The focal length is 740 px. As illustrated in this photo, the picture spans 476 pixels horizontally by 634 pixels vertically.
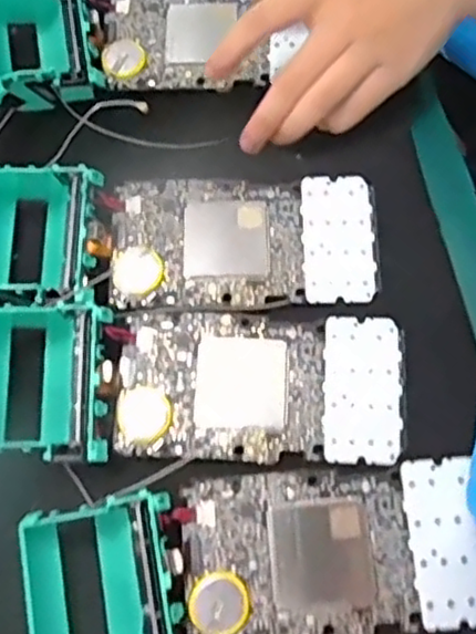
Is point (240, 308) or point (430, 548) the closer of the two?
point (430, 548)

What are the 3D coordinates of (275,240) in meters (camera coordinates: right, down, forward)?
(0.018, -0.038, 0.364)

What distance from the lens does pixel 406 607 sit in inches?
12.03

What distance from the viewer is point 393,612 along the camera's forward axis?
30.5 cm

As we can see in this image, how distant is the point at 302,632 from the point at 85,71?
29.5 cm

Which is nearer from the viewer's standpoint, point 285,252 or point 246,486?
point 246,486

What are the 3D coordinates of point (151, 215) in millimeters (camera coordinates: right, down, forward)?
(-44, -51, 370)

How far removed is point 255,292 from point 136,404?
7.7 centimetres

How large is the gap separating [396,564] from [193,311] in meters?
0.144

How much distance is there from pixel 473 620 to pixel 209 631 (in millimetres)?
106

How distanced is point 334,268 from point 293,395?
67mm

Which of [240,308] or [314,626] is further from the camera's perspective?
[240,308]

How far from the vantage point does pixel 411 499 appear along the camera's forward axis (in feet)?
1.041

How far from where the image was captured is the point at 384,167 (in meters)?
0.373

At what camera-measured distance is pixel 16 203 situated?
1.297 ft

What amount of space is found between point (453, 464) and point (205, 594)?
11.8 centimetres

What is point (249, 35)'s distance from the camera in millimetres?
371

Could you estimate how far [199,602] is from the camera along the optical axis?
306 millimetres

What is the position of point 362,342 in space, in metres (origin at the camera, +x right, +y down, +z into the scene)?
(0.058, 0.012, 0.344)

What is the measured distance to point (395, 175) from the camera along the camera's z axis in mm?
373

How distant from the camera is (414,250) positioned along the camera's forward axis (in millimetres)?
361
